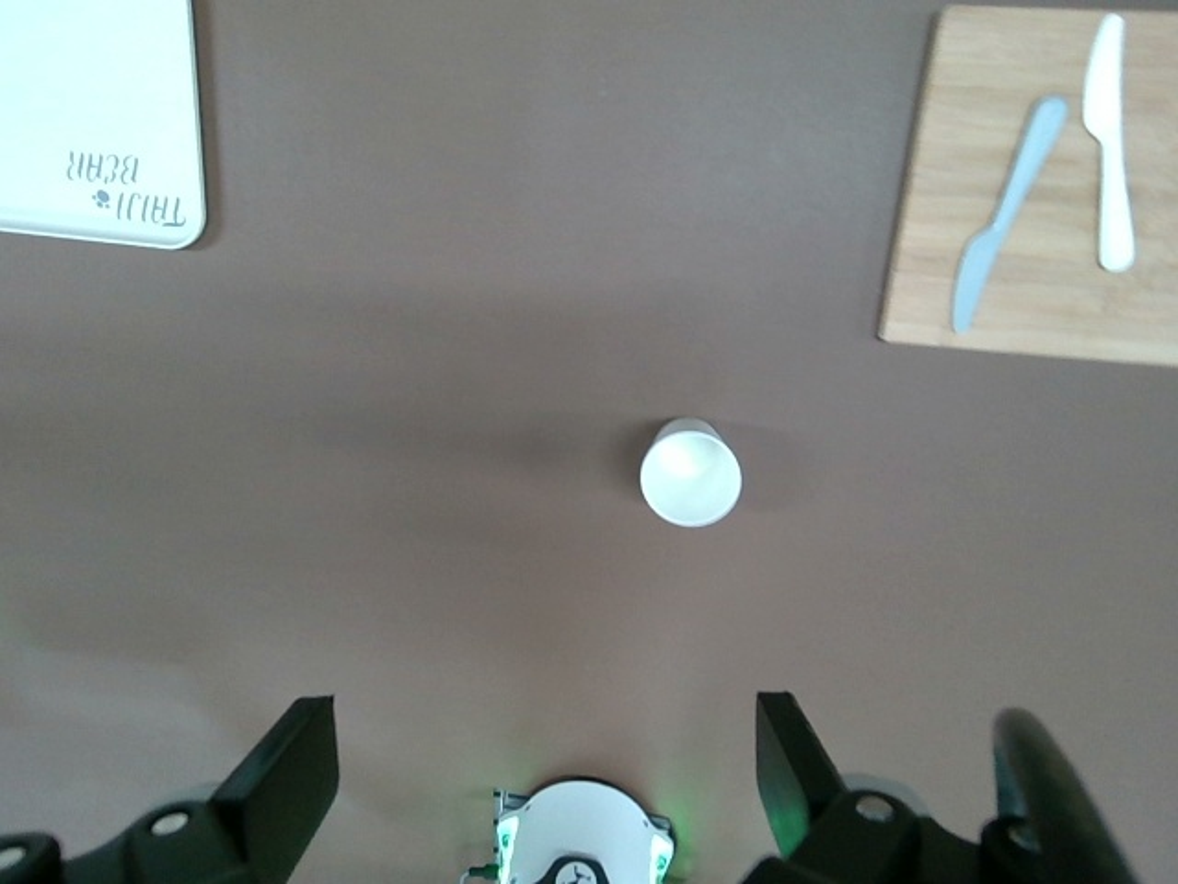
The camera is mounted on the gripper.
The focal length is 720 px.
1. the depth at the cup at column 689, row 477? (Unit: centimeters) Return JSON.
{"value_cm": 54.6}
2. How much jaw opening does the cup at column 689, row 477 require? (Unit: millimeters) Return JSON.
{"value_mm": 78}
